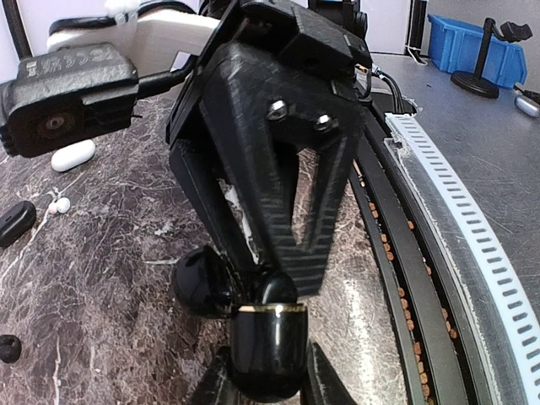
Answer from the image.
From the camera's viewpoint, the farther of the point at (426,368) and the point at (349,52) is the point at (426,368).
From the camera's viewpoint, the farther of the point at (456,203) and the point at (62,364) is the point at (456,203).
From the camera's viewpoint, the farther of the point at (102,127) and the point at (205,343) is the point at (205,343).
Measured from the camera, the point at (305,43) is 3.6 inches away.
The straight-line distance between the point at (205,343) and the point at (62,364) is 4.4 inches.
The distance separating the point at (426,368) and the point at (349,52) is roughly 7.3 inches.
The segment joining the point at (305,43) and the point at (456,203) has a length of 9.1 inches.
